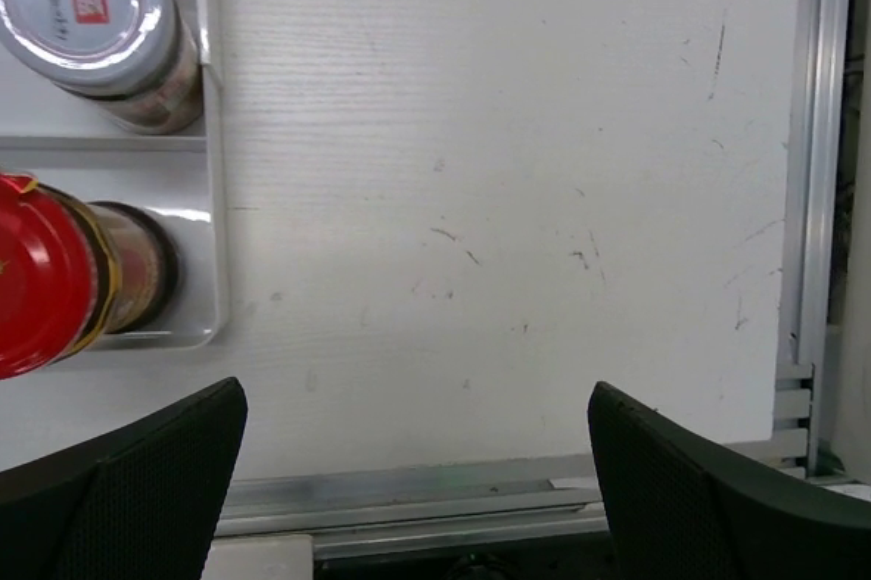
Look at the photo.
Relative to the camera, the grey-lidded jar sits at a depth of 20.6cm.
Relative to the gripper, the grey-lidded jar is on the left.
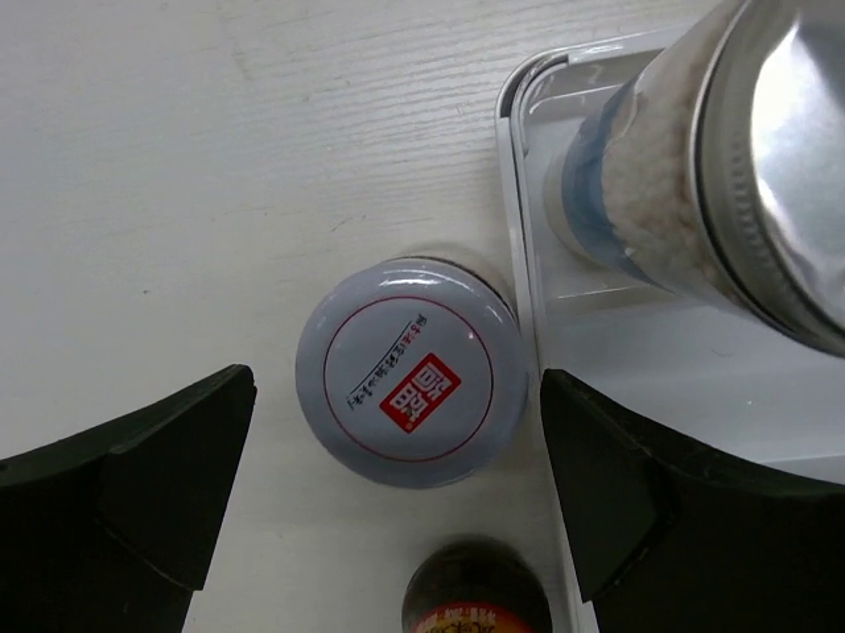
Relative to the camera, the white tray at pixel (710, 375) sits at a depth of 21.0cm.
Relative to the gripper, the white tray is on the right.
